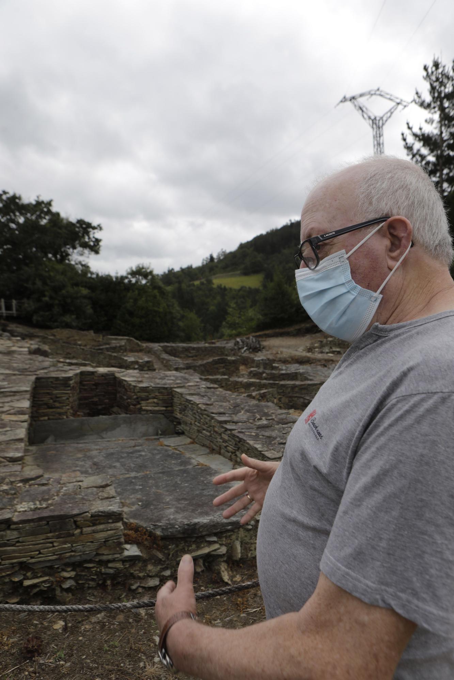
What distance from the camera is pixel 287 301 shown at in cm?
2694

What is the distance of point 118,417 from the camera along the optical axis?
6.91 metres

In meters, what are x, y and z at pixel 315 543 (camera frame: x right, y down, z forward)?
(0.22, 0.50, 1.04)

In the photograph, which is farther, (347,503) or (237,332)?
(237,332)

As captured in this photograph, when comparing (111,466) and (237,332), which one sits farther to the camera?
(237,332)

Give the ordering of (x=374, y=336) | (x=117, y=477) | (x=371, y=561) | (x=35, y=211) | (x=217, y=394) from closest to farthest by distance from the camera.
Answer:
(x=371, y=561), (x=374, y=336), (x=117, y=477), (x=217, y=394), (x=35, y=211)

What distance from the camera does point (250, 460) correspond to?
64.2 inches

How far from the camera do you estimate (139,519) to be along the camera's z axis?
358 cm

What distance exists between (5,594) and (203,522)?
1.48m

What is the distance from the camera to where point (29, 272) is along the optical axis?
1035 inches

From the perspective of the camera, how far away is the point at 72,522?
10.1 feet

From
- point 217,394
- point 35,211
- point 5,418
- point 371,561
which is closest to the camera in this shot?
point 371,561

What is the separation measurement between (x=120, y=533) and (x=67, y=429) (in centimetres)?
397

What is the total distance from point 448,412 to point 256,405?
222 inches

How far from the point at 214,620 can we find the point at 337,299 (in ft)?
9.00

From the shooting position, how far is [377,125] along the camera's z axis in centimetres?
2383

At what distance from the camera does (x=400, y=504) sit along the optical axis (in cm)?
71

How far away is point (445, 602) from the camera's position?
2.27 feet

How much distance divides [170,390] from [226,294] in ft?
176

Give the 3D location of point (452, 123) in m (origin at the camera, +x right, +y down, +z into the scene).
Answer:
(11.30, -10.85, 21.09)

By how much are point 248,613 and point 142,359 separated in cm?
1123

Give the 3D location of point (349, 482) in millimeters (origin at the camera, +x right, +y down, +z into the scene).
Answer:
(236, 275, 812)

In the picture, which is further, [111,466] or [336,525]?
[111,466]
